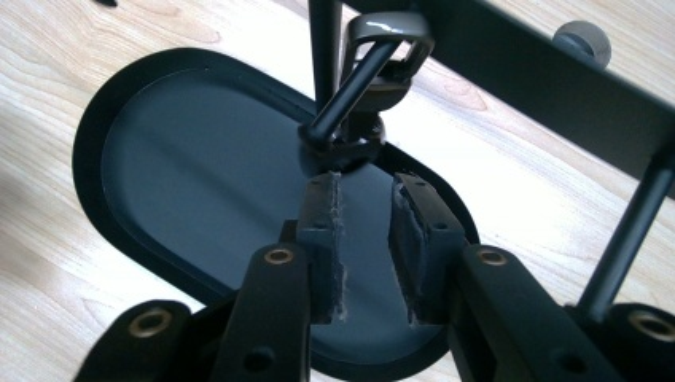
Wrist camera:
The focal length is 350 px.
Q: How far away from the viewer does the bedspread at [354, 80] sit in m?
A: This photo doesn't show any bedspread.
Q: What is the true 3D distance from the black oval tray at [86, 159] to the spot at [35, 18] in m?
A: 0.131 metres
